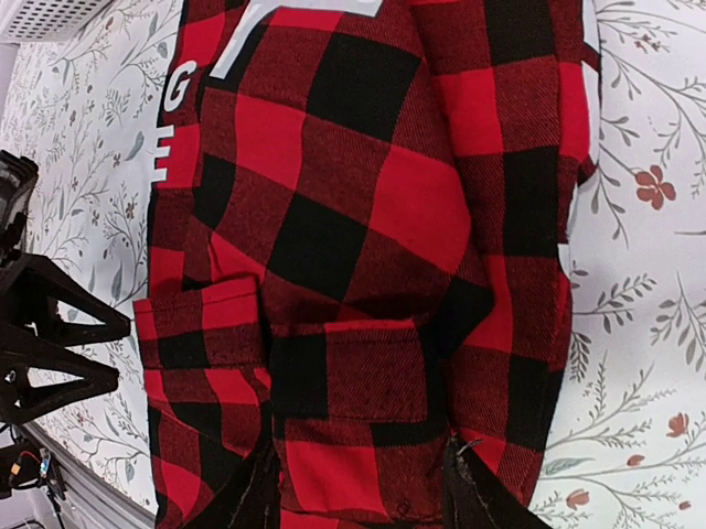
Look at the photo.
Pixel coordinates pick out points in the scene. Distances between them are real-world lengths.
- How far is the point at column 673, row 283 located from the point at column 338, row 87?
- A straight line from the point at column 673, row 283 to the point at column 338, row 87 would be 15.7 cm long.
- How far off is the point at column 338, row 87 from whoever took this picture?
- From the viewpoint of this photo, the point at column 338, row 87 is 13.4 cm away.
- Of the point at column 654, row 81 and the point at column 211, row 470, is the latter farther from the camera? Reply YES or NO.
- YES
- Give me the range from the camera to the point at column 673, row 283.
- The point at column 673, row 283 is at a depth of 11.5 cm.
- What is the depth value of the point at column 483, row 216?
- The point at column 483, row 216 is at a depth of 13.5 cm.
- What's the range from the camera to the point at column 638, row 186?
- The point at column 638, row 186 is at a depth of 12.1 cm.
